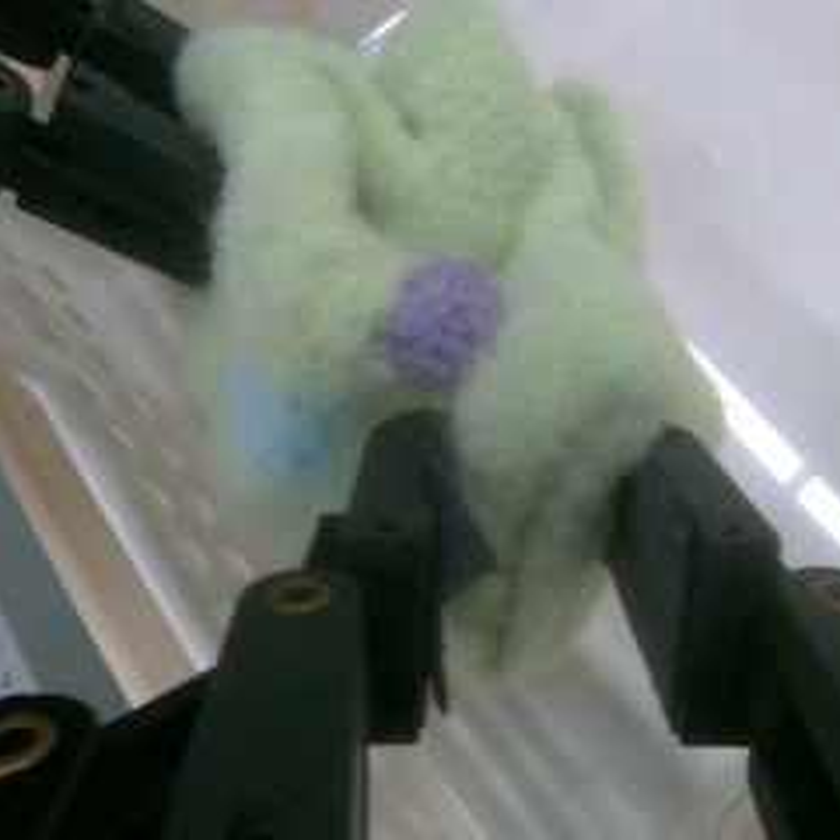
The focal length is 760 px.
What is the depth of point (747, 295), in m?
0.166
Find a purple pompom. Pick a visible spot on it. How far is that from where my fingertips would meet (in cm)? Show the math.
Where the fingertips would meet: at (513, 464), depth: about 11.2 cm
Purple pompom: at (442, 323), depth: about 8.5 cm
Forward = object depth - fingertip depth = 8.5 - 11.2 = -2.7 cm
Right of the fingertips: about -1.0 cm
Down from the fingertips: about -1.7 cm
Straight-line distance = sqrt(forward^2 + right^2 + down^2) = sqrt((-2.7)^2 + (-1.0)^2 + (-1.7)^2) = 3.3 cm
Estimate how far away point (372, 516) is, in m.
0.070
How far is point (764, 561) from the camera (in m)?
0.068
